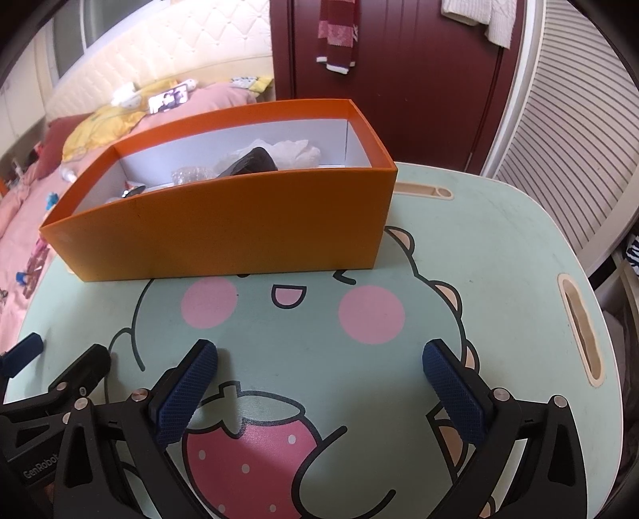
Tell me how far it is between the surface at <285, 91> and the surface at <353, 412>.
roughly 0.922 m

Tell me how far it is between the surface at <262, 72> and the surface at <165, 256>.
roughly 0.861 m

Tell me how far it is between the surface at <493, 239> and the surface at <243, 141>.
roughly 0.230 m

